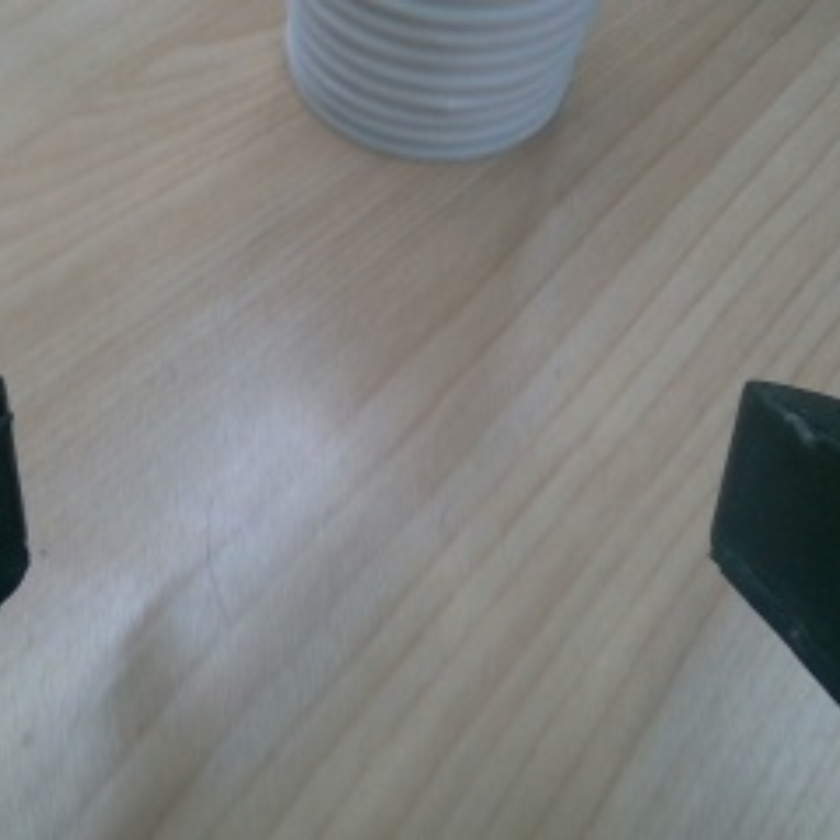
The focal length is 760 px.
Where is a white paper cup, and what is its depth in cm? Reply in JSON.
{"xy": [432, 78], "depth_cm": 16.2}
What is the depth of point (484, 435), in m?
0.152
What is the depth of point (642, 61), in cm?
20.1
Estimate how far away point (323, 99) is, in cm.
18.2
